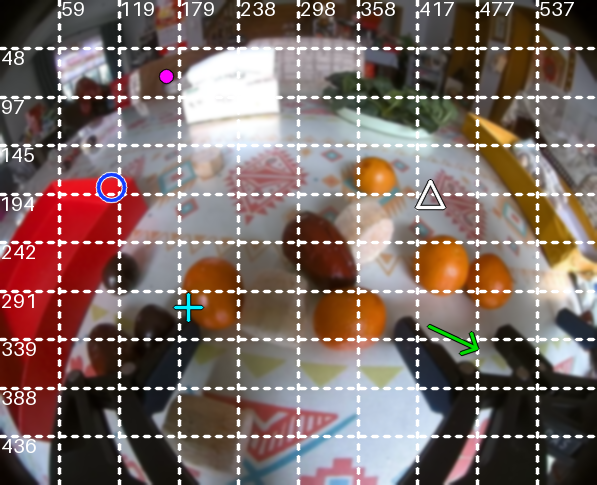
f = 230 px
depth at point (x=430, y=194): 0.18 meters
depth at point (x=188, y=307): 0.09 meters
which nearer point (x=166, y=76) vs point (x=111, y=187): point (x=111, y=187)
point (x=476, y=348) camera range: 0.10 meters
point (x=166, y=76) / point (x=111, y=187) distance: 0.75 meters
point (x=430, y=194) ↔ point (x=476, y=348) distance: 0.13 meters
